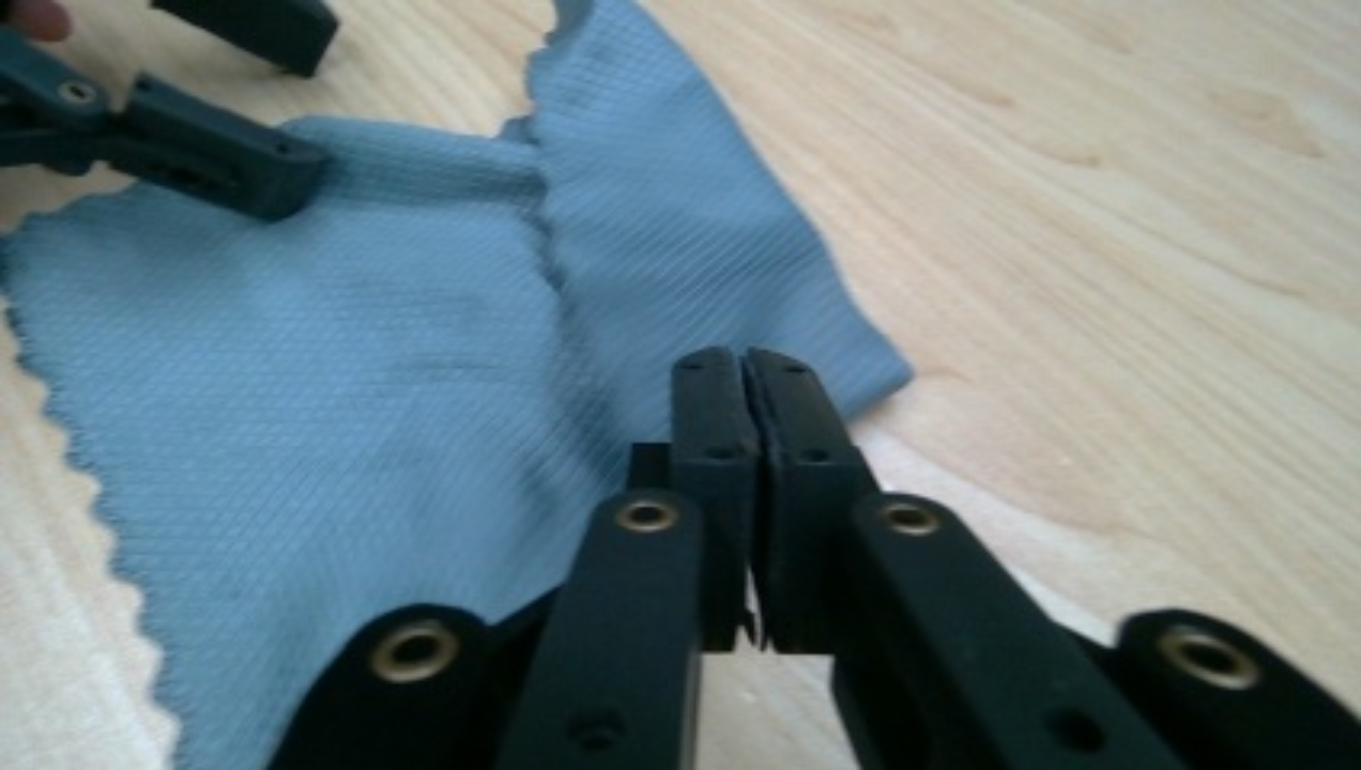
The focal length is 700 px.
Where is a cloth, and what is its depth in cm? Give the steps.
Location: (357, 380)
Edge pixels: (103, 517), (741, 139)
Span in pixels = √((741 - 103)² + (517 - 139)²) = 742 px
True span ≈ 16.6 cm
Distance from the camera = focal length · true span / span in pixels = 700 · 16.6 / 742 = 15.7 cm
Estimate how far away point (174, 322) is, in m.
0.164
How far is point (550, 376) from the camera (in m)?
0.163
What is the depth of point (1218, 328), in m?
0.185
